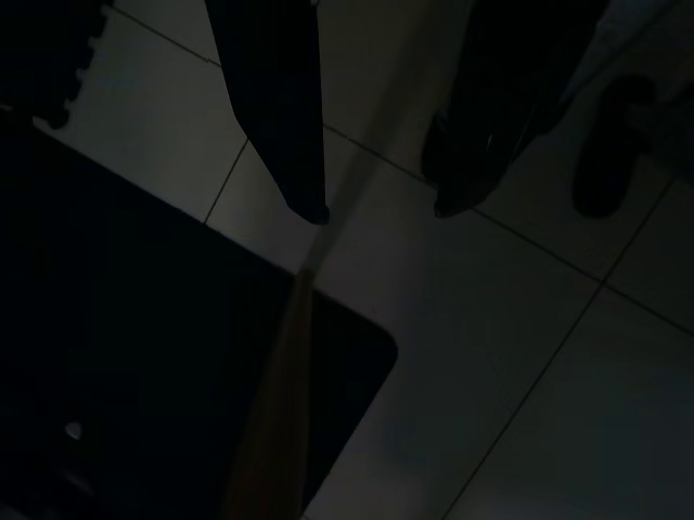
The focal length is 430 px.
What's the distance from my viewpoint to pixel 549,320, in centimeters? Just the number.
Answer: 66.3
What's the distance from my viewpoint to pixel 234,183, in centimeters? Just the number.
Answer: 70.2
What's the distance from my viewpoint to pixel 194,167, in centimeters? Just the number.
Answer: 70.9
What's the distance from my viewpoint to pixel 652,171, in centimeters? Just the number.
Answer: 61.6
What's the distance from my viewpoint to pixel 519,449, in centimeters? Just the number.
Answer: 70.0
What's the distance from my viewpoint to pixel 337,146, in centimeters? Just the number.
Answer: 67.3
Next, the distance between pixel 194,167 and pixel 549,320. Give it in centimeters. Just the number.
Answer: 62.3
